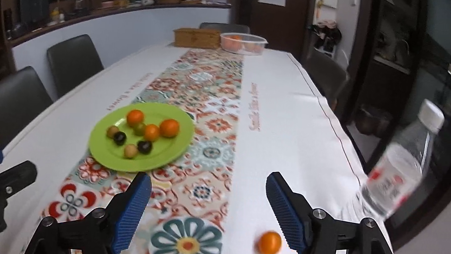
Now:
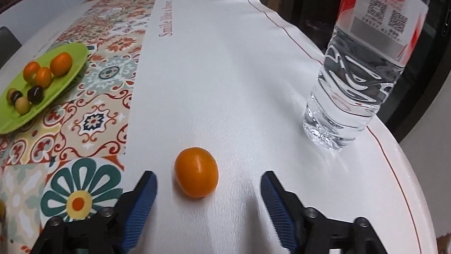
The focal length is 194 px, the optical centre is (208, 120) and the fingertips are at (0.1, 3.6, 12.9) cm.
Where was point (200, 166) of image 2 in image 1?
[275, 241]
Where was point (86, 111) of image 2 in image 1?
[194, 181]
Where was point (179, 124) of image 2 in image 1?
[262, 211]
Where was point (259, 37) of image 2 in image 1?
[322, 149]
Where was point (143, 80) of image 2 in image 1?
[239, 170]
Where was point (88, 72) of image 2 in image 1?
[192, 143]
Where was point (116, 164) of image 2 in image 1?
[219, 227]
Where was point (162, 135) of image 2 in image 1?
[252, 216]
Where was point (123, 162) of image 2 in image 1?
[224, 227]
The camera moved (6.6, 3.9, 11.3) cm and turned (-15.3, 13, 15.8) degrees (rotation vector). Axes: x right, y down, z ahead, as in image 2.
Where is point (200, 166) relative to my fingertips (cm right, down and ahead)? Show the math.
Same point in image 1: (275, 241)
Lens distortion: too large to triangulate
Depth ~ 12.1 cm
Right of the camera = (x - centre x) * depth / focal length = (200 - 208) * 12.1 / 194 = -0.5 cm
Down from the camera = (y - centre y) * depth / focal length = (166 - 120) * 12.1 / 194 = 2.9 cm
From the fingertips = (right, down, depth) - fingertips = (-0.5, 2.9, 12.1) - (0.1, 3.6, 12.9) = (-0.6, -0.7, -0.8) cm
Between the fingers? yes
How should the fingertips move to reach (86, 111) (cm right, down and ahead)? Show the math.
Same point in image 1: (194, 181)
Lens distortion: too large to triangulate
Depth ~ 18.9 cm
Right of the camera ~ -14.0 cm
Down from the camera ~ -1.0 cm
From the fingertips = (right, down, depth) - fingertips = (-14.0, -1.0, 18.9) - (0.1, 3.6, 12.9) = (-14.1, -4.6, 6.0) cm
Between the fingers? no
